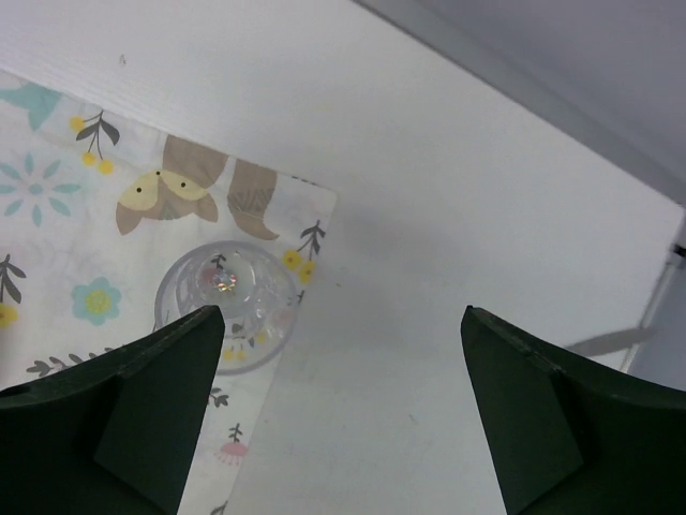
TCP lateral offset to the cloth at column 108, row 197: left: 0.129 metres
the cloth at column 108, row 197 ahead of fingertips along the gripper's axis: 0.094 metres
